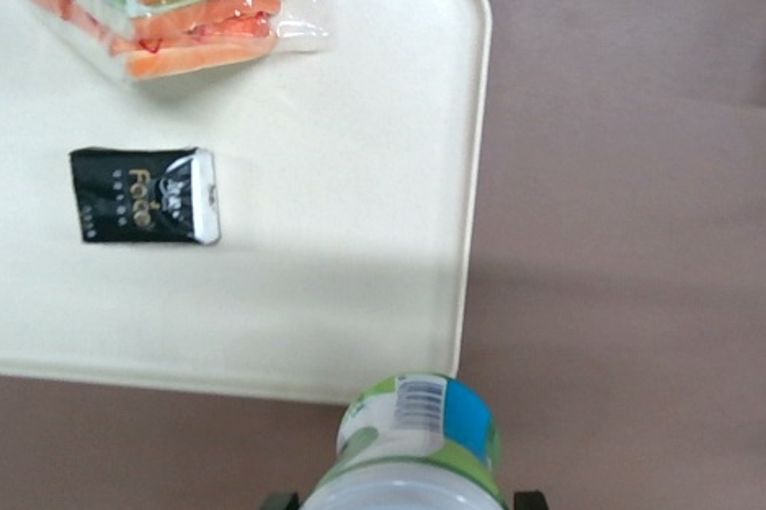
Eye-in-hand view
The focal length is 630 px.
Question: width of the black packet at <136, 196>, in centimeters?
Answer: 5.0 centimeters

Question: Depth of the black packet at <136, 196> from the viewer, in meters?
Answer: 0.352 meters

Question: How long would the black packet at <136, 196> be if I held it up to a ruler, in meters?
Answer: 0.075 meters

